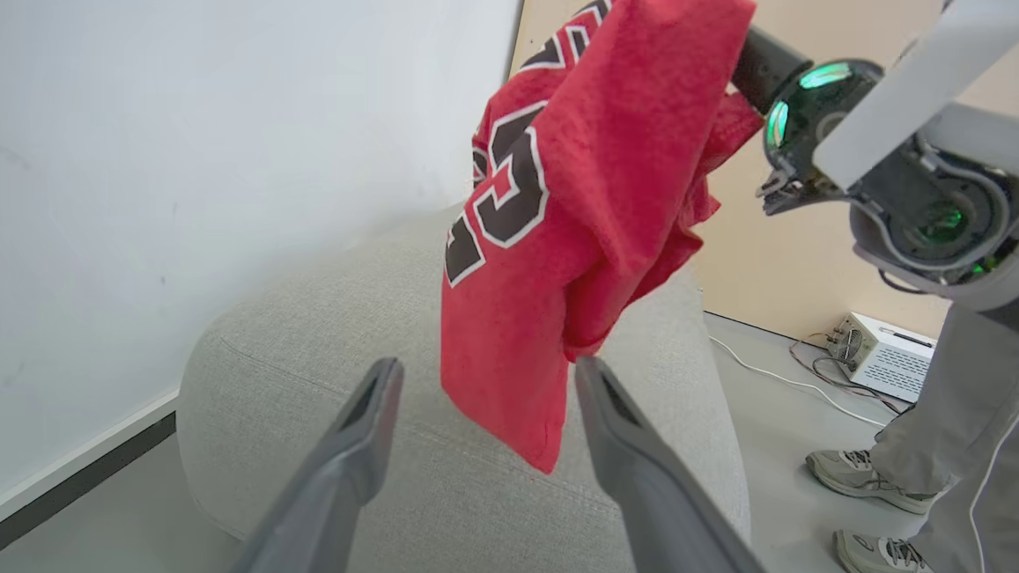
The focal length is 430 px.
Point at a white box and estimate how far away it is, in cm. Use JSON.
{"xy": [882, 352], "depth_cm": 123.3}
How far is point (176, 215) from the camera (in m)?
0.554
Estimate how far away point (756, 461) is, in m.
0.923
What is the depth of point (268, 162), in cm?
66.5
